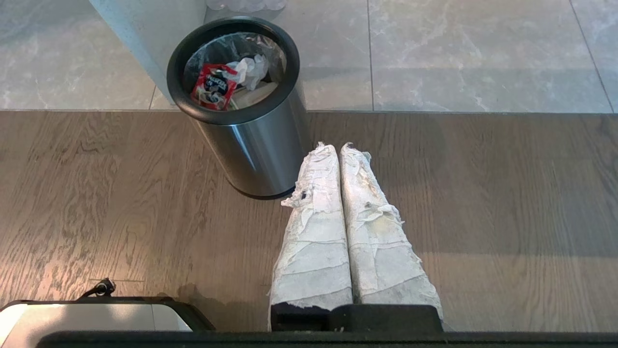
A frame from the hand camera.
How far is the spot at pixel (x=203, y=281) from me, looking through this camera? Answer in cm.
68.7 centimetres.
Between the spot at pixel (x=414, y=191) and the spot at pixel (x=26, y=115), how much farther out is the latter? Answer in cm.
12.6 centimetres.
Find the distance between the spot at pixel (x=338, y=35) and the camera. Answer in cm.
95.1 centimetres.
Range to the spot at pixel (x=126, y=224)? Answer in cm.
74.1 centimetres.
